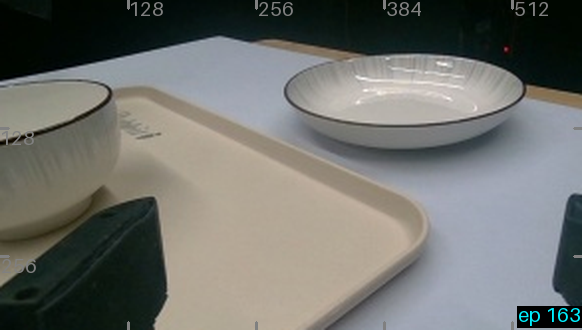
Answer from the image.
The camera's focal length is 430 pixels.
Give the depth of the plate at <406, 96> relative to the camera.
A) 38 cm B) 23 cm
A
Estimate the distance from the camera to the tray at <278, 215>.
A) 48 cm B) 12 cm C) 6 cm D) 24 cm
D
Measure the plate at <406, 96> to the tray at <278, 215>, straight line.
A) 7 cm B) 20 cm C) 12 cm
B
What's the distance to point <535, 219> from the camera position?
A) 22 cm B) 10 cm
A
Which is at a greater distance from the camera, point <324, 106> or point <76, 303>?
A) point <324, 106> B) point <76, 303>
A
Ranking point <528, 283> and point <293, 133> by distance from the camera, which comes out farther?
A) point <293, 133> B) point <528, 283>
A
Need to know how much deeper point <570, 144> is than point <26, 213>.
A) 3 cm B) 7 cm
B
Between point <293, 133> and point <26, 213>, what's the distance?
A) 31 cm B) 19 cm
B
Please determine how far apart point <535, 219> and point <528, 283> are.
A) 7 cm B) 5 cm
B
